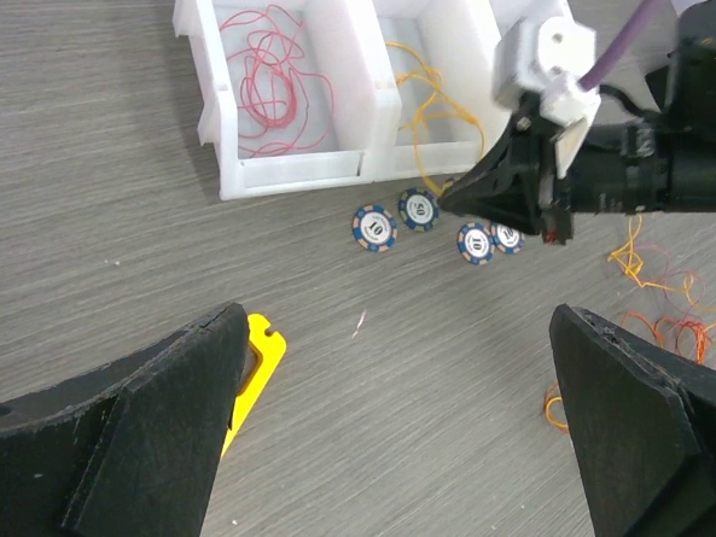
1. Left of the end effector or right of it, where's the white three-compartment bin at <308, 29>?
left
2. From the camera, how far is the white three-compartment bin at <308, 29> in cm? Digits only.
45.0
